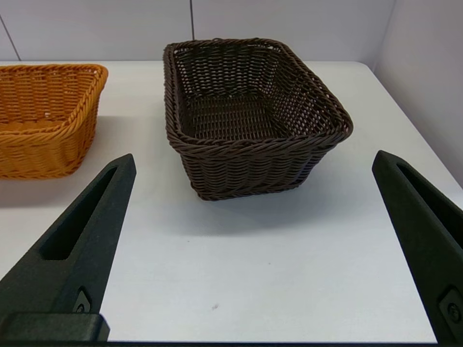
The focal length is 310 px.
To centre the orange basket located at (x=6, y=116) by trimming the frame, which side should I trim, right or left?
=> right
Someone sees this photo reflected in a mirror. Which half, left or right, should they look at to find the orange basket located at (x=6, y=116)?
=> right
